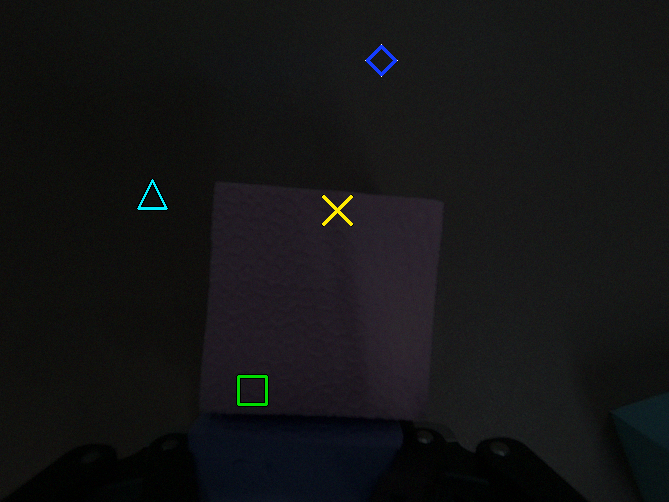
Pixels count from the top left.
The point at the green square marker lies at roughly 100 mm from the camera.
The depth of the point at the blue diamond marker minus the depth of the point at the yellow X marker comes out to 66 mm.
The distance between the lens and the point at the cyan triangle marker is 174 mm.
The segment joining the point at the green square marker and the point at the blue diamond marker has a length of 138 mm.
